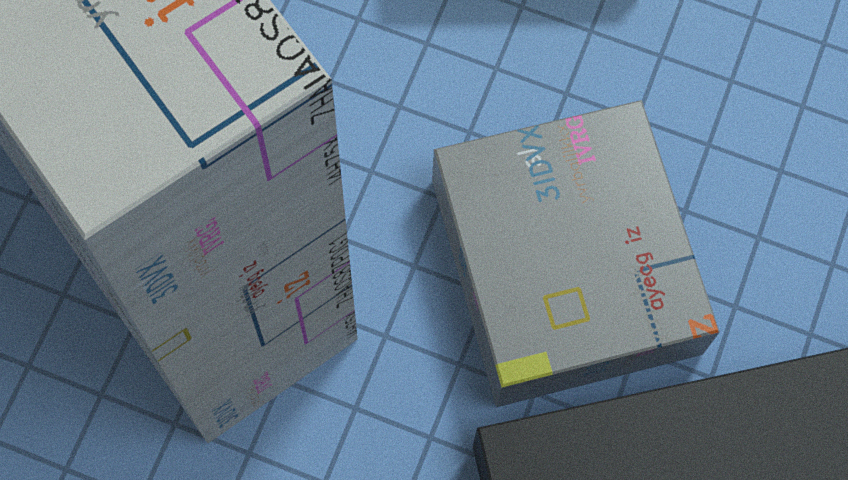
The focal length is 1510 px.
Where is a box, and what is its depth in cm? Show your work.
Position in the image: (571, 253)
Opposite edges: (538, 124), (609, 377)
Apparent span = sqrt((609 - 538)^2 + (377 - 124)^2) = 263 px
True span ≈ 8.8 cm
Depth = focal length * true span / apparent span = 1510 * 8.8 / 263 = 50.5 cm
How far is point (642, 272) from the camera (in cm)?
49.3
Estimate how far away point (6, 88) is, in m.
0.316
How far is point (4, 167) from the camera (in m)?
0.535
